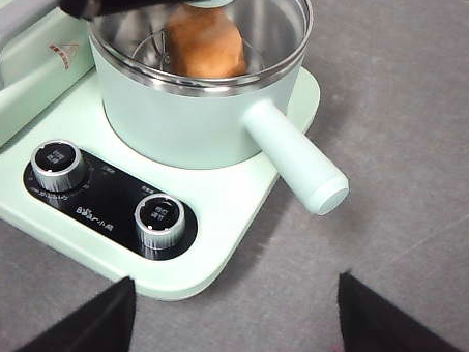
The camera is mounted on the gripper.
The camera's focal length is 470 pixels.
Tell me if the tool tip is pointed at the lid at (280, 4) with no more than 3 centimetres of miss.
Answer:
no
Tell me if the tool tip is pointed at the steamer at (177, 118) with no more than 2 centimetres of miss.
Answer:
no
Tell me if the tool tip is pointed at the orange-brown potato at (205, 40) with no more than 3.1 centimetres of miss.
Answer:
no
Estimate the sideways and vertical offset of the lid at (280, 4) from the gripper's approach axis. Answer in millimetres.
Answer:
right by 33 millimetres, up by 67 millimetres
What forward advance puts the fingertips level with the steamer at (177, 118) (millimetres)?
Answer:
200 millimetres
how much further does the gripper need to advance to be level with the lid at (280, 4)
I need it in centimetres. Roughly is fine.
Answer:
27 centimetres
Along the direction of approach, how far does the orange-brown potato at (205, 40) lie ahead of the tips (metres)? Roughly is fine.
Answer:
0.23 metres
